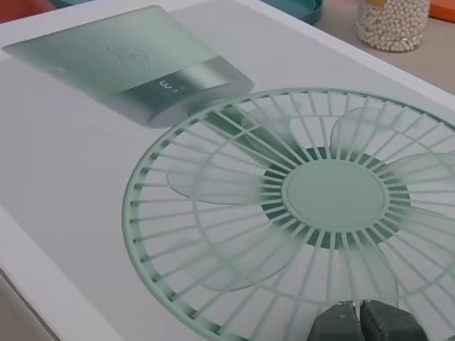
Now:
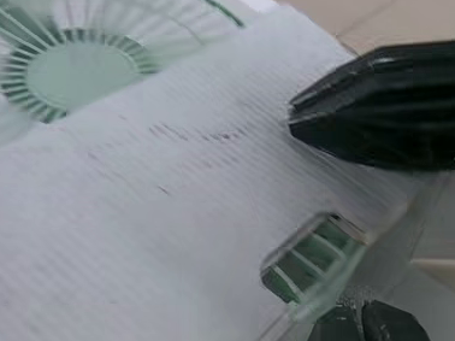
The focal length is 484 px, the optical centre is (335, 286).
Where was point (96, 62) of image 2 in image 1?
[343, 179]
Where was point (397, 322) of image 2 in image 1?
on the gripper
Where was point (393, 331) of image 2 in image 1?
on the gripper
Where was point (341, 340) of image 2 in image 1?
on the gripper
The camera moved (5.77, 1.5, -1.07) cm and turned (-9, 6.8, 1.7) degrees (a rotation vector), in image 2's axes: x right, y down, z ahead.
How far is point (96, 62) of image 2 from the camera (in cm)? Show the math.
Match in image 1: (343, 179)
Lens distortion: small
Without the rotation = (343, 179) rotated by (9, -6.8, -1.7) degrees = (280, 95)
Parallax in x = 280 - 96 = 184 px
Pixels from centre = 280 - 335 = -55 px
Depth = (focal length × move right - pixels from centre × move ahead) / parallax = (484 × 5.77 - (-55) × (-1.07)) / 184 = (2792.68 - 58.85) / 184 = 2733.83 / 184 = 14.9 cm
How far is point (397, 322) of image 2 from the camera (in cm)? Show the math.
Match in image 1: it moves with the camera, so can't triangulate
Depth by eye ≈ 8.5 cm
